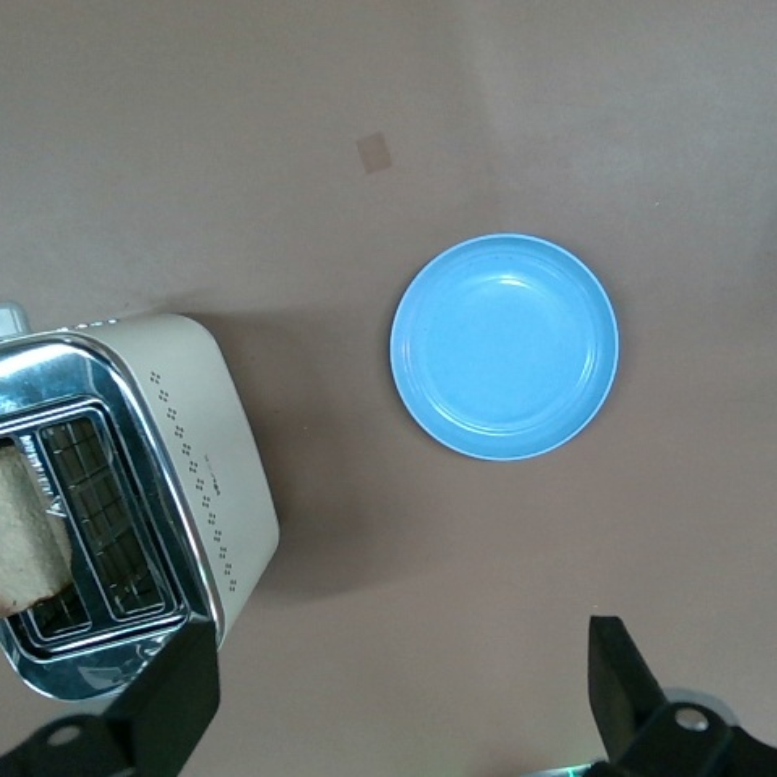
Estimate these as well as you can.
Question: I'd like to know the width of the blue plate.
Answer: approx. 198 mm

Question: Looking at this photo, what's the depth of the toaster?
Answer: approx. 389 mm

